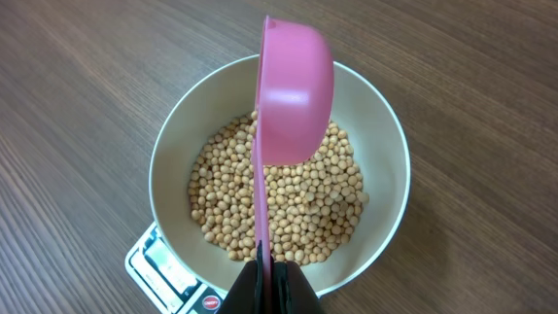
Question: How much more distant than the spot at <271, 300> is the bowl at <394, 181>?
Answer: 12.3 centimetres

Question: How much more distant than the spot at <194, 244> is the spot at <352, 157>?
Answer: 4.3 centimetres

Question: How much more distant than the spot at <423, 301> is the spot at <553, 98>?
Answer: 4.4 centimetres

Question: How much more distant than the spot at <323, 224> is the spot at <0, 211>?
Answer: 10.1 centimetres

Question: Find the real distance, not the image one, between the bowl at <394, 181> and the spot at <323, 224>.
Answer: 6.1 centimetres

